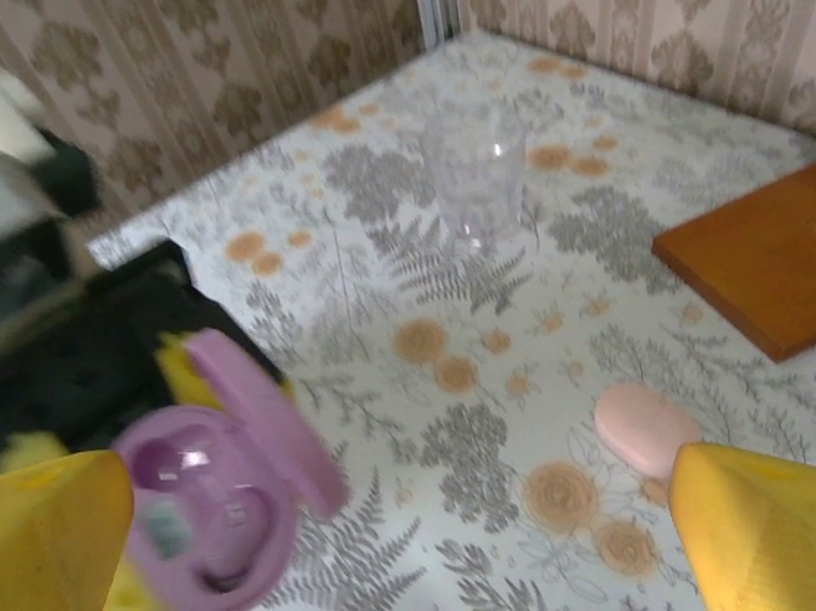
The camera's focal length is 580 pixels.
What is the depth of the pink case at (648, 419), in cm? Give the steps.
Physical size ≈ 4.3 cm
Opposite edges: (620, 455), (666, 398)
Size in the image = √((666 - 620)² + (455 - 398)²) = 73 px
Distance = focal length × physical size / size in the image = 580 × 4.3 / 73 = 34.2 cm
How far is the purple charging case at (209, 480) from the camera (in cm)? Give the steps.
Physical size ≈ 5.4 cm
Opposite edges: (139, 421), (292, 550)
Size in the image = √((292 - 139)² + (550 - 421)²) = 200 px
Distance = focal length × physical size / size in the image = 580 × 5.4 / 200 = 15.7 cm
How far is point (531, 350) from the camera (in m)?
0.41
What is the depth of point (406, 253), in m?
0.50
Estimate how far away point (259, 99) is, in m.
0.74
